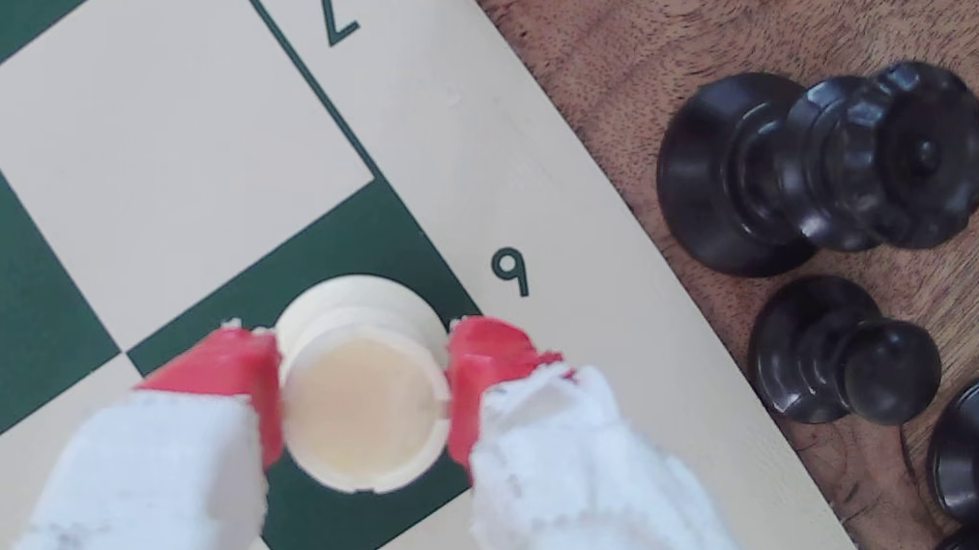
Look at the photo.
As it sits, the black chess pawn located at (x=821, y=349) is 0.029 m tall.
